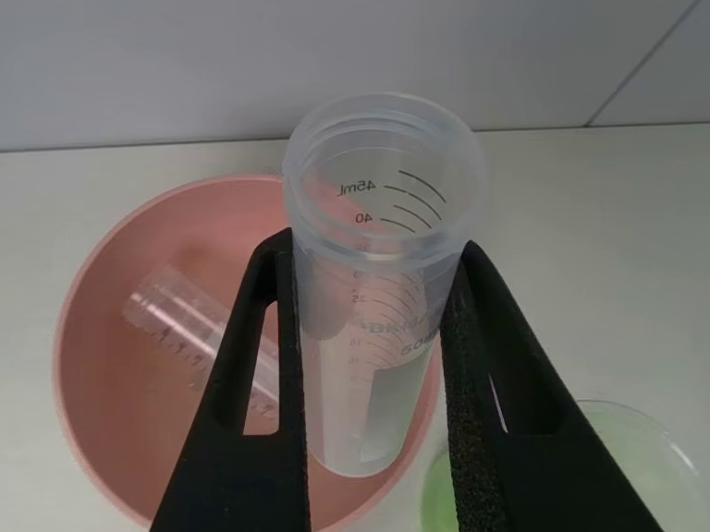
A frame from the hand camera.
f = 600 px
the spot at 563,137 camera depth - 38.6 cm
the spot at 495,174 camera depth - 37.0 cm
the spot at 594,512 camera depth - 6.9 cm
